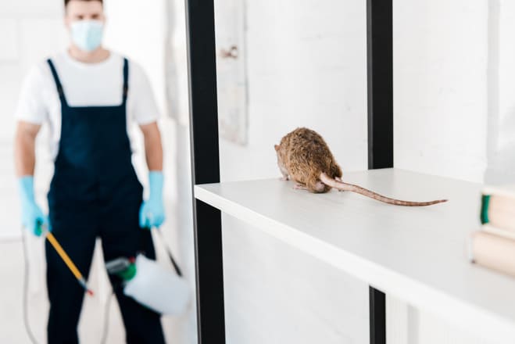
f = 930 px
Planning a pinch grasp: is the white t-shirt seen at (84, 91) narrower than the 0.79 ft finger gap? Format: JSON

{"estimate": false}

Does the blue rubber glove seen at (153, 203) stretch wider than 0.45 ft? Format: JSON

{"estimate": false}

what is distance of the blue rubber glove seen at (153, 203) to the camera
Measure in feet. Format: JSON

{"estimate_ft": 12.5}

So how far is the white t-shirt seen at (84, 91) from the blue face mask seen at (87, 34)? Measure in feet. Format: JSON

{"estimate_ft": 0.8}

